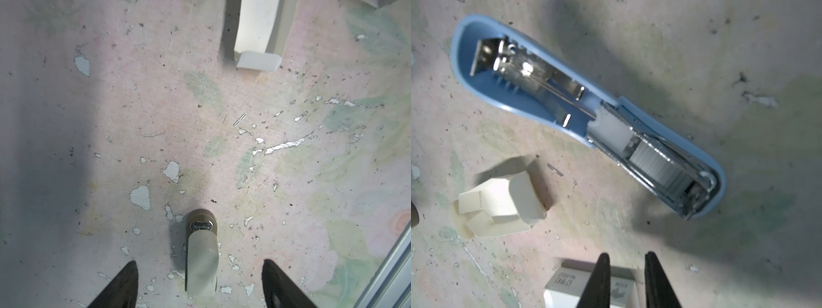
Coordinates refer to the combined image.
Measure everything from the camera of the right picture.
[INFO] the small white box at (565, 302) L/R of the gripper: left
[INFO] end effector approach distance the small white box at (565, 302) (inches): 0.2
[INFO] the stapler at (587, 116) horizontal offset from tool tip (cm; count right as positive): -1.6
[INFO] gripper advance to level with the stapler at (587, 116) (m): 0.026
